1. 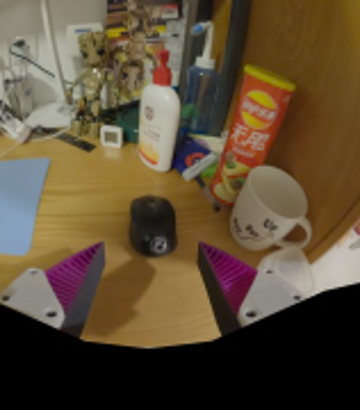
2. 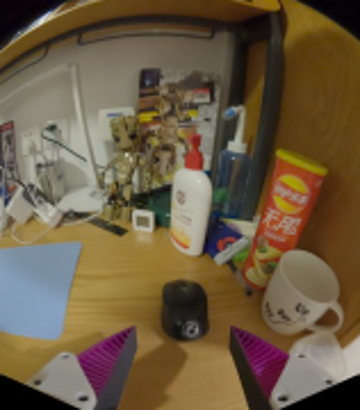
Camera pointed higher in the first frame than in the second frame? no
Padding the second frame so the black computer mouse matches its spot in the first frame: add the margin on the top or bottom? bottom
